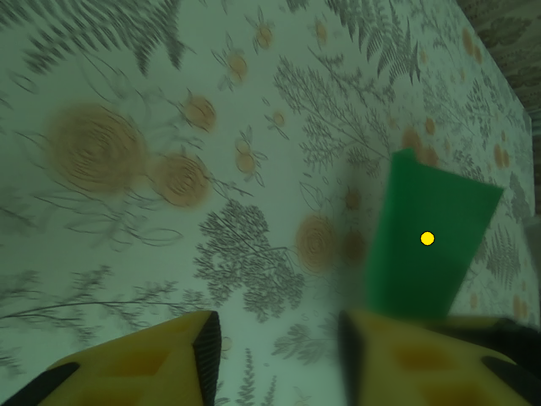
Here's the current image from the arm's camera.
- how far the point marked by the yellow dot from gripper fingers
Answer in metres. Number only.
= 0.152
